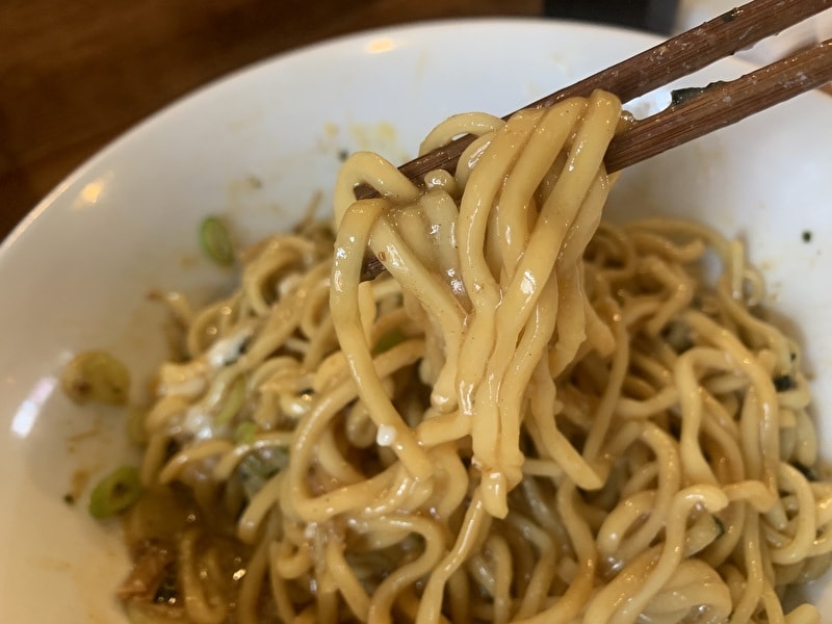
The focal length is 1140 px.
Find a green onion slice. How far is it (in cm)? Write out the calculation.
Location: (96, 379)
Endpoints: (63, 373), (129, 383)
Size in the image = sqrt((129 - 63)**2 + (383 - 373)**2) = 67 px
Actual size ~ 1.3 cm
Depth = focal length * actual size / size in the image = 1140 * 1.3 / 67 = 22.1 cm
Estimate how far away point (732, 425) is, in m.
0.209
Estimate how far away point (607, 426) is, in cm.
20.6
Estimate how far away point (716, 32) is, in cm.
17.7
